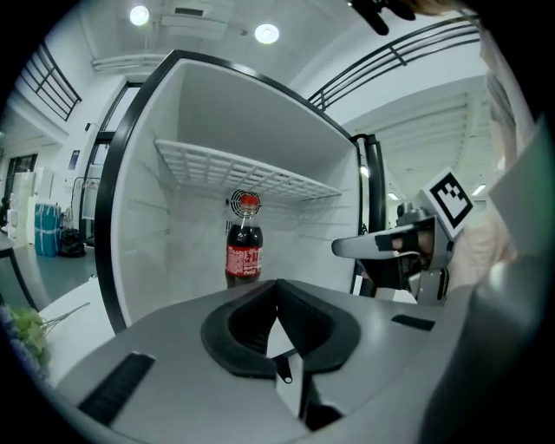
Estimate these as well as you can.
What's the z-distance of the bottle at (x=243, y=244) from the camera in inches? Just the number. 7.7
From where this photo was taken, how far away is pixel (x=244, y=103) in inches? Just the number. 6.7
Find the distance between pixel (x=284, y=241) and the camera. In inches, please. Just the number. 16.0
